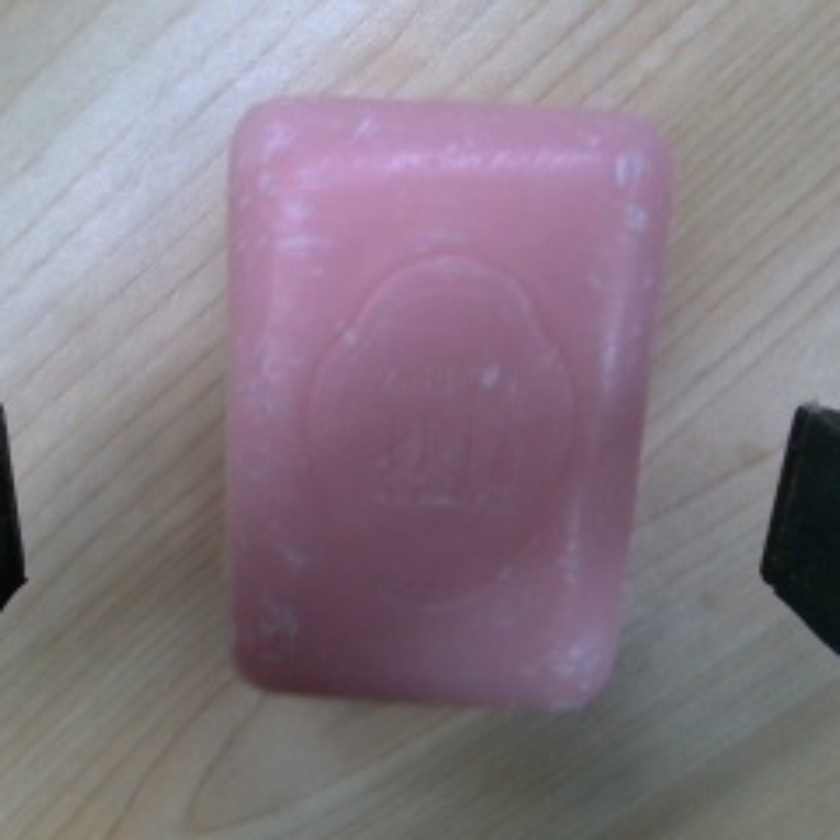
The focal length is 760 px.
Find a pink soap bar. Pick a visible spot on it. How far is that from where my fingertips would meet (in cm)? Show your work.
Where the fingertips would meet: at (376, 470), depth ≈ 11.4 cm
Pink soap bar: at (449, 229), depth ≈ 8.4 cm
Ahead = object depth - fingertip depth = 8.4 - 11.4 = -3.0 cm
Right of the fingertips ≈ 0.6 cm
Down from the fingertips ≈ -2.9 cm
Total distance = √(ahead² + right² + down²) = √((-3.0)² + 0.6² + (-2.9)²) = 4.2 cm
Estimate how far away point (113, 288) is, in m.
0.12
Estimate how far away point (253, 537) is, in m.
0.10
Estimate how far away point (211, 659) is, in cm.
13.2
